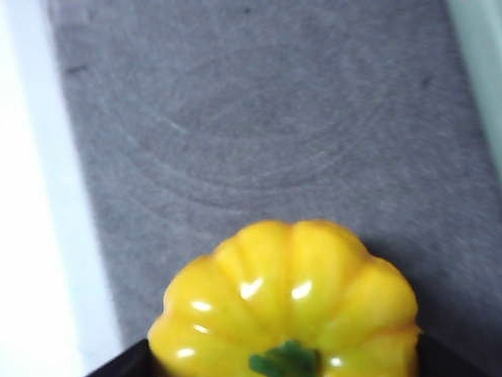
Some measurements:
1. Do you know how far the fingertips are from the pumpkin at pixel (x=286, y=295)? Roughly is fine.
0.02 m
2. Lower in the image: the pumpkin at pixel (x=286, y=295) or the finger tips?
the finger tips
